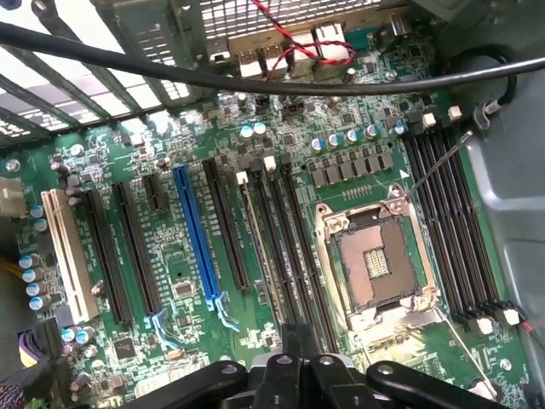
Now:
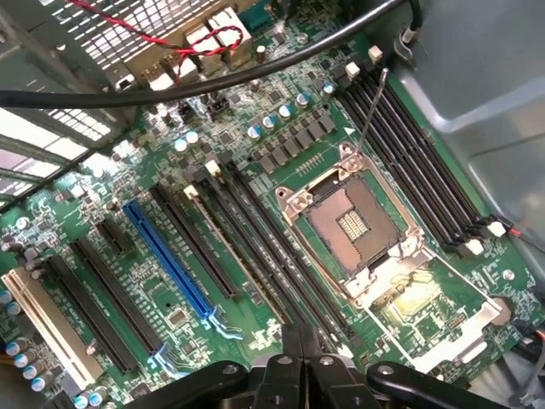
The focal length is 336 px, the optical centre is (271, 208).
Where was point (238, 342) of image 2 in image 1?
[231, 333]
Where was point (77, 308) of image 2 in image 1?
[97, 245]
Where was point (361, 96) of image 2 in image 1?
[426, 147]
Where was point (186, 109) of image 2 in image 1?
[265, 101]
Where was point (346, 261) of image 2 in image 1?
[358, 294]
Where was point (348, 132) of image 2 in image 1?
[402, 176]
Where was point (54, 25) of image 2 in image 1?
out of view
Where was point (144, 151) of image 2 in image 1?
[210, 124]
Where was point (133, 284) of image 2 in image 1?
[155, 243]
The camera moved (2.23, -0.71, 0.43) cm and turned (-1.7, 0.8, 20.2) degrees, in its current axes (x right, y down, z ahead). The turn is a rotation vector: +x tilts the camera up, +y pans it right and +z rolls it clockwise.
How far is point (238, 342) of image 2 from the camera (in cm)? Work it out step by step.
Match in image 1: (231, 333)
Lens distortion: small
With the camera's turn undone = (231, 333) rotated by (1.7, -0.8, -20.2) degrees = (270, 329)
Disparity in x = 270 - 238 = 32 px
Pixels from centre = 270 - 271 = -1 px
Depth = (focal length * move right - pixels from centre * move ahead) / disparity = (336 * 2.23 - (-1) * 0.43) / 32 = (749.28 - (-0.43)) / 32 = 749.71 / 32 = 23.4 cm
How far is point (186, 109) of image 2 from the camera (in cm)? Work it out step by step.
Match in image 1: (265, 101)
Lens distortion: small
With the camera's turn undone = (265, 101) rotated by (1.7, -0.8, -20.2) degrees = (222, 100)
Disparity in x = 222 - 186 = 36 px
Pixels from centre = 222 - 271 = -49 px
Depth = (focal length * move right - pixels from centre * move ahead) / disparity = (336 * 2.23 - (-49) * 0.43) / 36 = (749.28 - (-21.07)) / 36 = 770.35 / 36 = 21.4 cm
